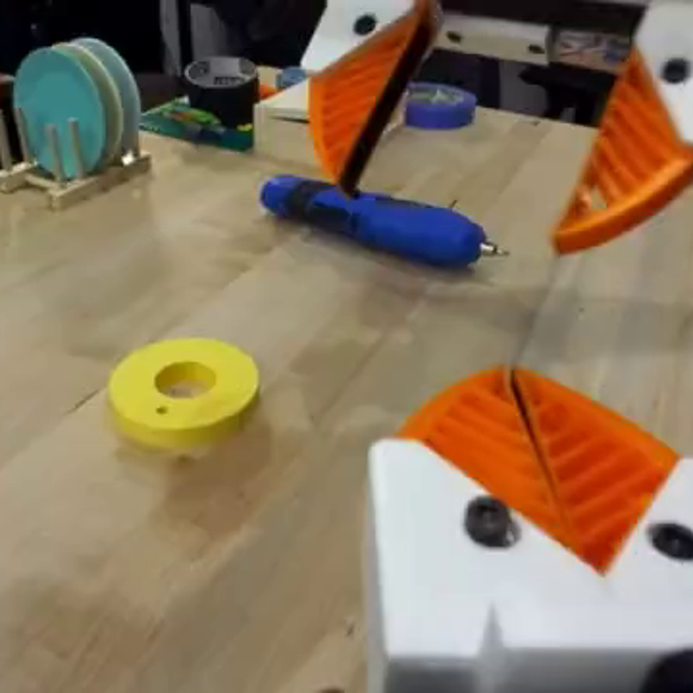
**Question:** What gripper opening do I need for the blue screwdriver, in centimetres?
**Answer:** around 4.8 centimeters

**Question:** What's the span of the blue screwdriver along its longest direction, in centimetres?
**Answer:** around 21.4 centimeters

